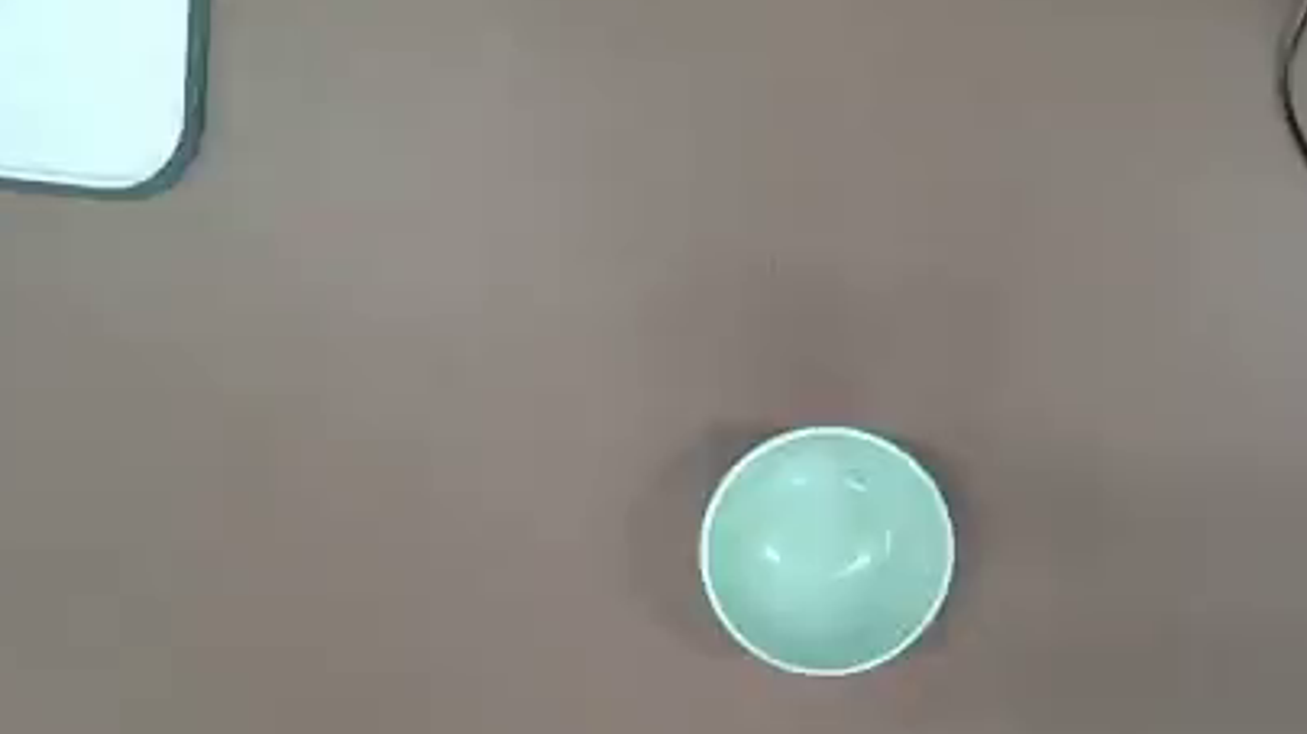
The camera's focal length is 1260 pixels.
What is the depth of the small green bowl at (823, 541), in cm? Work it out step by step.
Physical span ≈ 12.3 cm
Opposite edges: (700, 551), (952, 551)
Span in pixels = 952 − 700 = 252 px
Distance from the camera = focal length × physical span / span in pixels = 1260 × 12.3 / 252 = 61.5 cm
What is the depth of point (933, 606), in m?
0.610
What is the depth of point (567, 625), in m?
0.658
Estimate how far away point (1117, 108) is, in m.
0.618
